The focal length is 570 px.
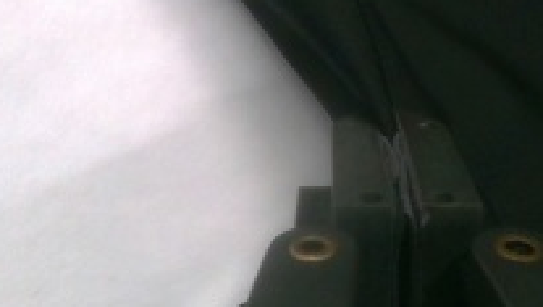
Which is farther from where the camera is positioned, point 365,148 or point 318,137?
point 318,137

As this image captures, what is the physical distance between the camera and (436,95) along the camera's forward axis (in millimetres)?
138

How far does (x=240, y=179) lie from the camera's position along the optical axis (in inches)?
4.89

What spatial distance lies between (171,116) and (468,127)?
2.80 inches

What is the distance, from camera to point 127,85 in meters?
0.125

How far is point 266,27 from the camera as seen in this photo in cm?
12.2

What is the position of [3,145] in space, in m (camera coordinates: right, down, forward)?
(-0.051, -0.002, 0.115)

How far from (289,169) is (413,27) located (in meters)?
0.052

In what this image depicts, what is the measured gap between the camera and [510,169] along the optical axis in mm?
139

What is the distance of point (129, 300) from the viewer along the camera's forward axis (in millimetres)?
113

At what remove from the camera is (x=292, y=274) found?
0.068 meters

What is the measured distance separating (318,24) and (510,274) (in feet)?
0.240

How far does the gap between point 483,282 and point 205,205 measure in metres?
0.067

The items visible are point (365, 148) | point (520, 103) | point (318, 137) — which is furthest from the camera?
point (520, 103)

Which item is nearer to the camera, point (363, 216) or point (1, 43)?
point (363, 216)

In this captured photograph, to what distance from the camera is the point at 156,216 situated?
0.387 feet

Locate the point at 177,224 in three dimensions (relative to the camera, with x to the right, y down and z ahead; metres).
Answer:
(-0.019, 0.014, 0.119)

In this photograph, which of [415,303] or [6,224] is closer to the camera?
[415,303]

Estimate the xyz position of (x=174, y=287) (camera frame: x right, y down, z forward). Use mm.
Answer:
(-19, 26, 115)

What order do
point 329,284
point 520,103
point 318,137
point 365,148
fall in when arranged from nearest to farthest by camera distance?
point 329,284 < point 365,148 < point 318,137 < point 520,103

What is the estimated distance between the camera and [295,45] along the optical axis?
0.120m
